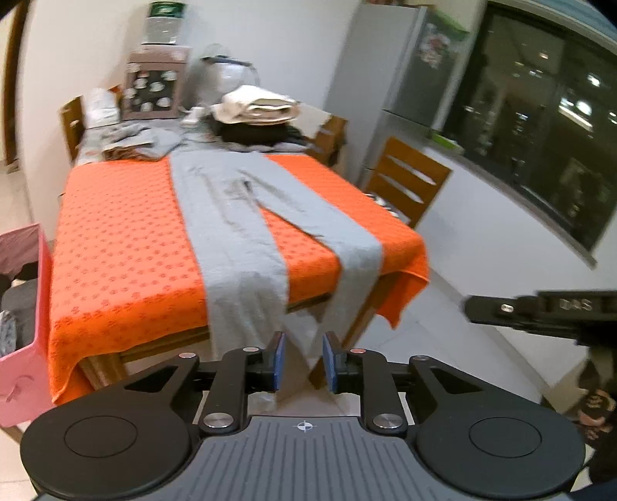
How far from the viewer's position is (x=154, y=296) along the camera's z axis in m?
0.34

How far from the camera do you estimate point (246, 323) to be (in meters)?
0.43

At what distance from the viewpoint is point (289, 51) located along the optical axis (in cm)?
134.4

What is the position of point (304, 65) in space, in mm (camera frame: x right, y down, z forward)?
(-2, -1255, 1466)

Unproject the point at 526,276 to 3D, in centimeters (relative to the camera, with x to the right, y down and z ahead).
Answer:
(146.1, 5.3, 148.8)

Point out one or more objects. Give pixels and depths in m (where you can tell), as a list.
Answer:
- fridge (390,77): 1.330 m
- pink bin (23,339)
- dark window (540,116)

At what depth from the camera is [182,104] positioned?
3.867 feet

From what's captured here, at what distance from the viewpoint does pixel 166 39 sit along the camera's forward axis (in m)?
0.87

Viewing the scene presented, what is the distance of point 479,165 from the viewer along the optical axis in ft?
5.42

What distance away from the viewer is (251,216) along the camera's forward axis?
1.798 ft

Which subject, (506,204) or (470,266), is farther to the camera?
(470,266)

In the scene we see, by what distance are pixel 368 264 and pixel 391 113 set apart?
1277mm

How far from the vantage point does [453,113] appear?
5.570ft

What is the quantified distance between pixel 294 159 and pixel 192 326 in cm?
72.1

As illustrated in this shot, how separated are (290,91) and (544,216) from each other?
178.5 cm

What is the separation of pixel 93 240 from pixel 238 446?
482mm

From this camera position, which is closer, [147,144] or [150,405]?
[150,405]

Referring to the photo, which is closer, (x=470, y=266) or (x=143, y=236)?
(x=143, y=236)
